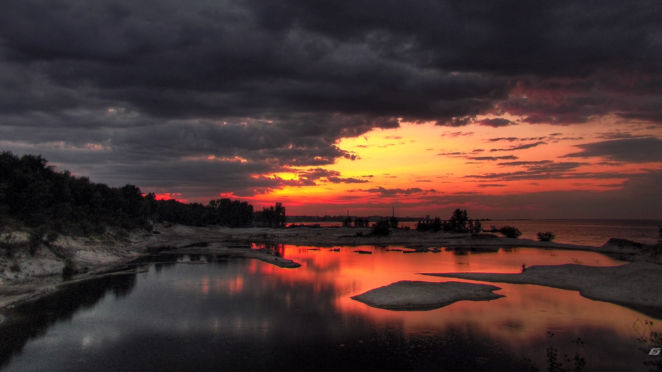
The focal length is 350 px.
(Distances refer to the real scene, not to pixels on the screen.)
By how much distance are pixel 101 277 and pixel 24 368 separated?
31.7 metres

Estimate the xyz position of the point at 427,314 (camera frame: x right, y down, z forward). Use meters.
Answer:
(7.85, 10.42, 28.16)

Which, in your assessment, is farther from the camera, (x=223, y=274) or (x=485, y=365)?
(x=223, y=274)

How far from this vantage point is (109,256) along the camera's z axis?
6297 cm

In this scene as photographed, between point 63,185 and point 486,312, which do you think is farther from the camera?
point 63,185

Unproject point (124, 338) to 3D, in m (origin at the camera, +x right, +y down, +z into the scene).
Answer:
(-13.44, 9.98, 22.64)

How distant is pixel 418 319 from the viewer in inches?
1051

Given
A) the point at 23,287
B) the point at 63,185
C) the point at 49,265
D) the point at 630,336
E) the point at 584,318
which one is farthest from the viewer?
the point at 63,185

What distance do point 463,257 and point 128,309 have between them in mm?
64660

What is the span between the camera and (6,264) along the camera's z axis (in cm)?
3862

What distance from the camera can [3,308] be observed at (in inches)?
1137

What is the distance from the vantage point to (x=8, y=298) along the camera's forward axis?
31.7 meters

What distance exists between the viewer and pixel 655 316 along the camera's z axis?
27938mm

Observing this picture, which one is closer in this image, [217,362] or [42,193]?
[217,362]

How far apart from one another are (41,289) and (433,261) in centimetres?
5935

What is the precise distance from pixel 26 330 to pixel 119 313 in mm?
6109

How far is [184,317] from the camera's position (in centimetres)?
2762

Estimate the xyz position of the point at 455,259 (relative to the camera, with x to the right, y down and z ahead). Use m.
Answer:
(25.32, 15.06, 70.69)

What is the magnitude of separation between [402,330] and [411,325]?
1.53 meters

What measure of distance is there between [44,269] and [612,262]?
89912mm

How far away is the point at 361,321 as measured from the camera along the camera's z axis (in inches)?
1038

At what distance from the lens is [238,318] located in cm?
2712

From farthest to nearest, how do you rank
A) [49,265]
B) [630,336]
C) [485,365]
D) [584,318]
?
[49,265] > [584,318] > [630,336] > [485,365]
